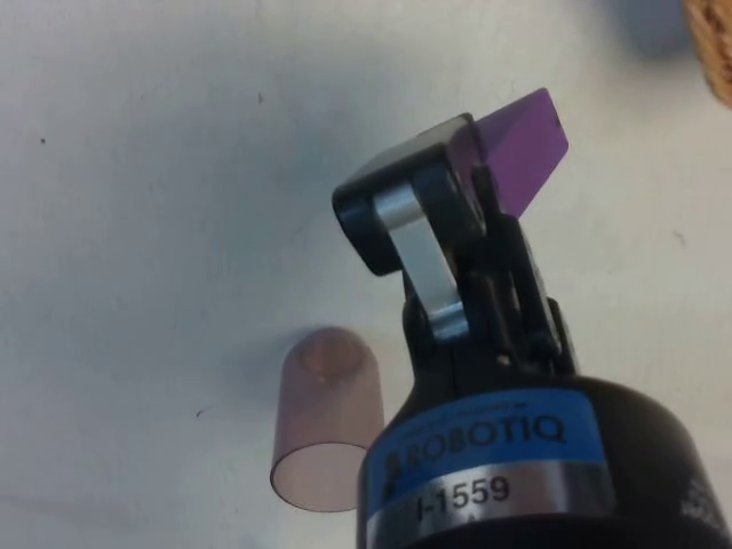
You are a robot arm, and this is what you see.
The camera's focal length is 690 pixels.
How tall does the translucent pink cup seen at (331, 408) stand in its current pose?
9.8 cm.
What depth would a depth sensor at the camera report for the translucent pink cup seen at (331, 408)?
39.2 cm.
